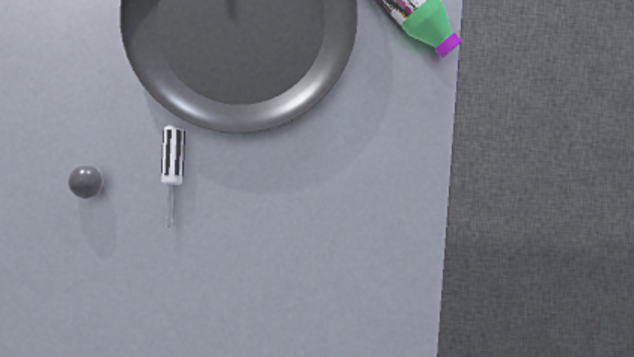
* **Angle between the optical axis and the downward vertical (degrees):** 4°
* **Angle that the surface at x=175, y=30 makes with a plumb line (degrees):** 90°
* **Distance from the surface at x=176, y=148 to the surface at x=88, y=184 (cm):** 11 centimeters
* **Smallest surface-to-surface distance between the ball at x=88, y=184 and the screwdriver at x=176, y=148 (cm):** 7 centimeters
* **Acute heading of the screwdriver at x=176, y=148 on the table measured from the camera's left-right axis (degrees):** 88°
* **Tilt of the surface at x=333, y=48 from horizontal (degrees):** 27°
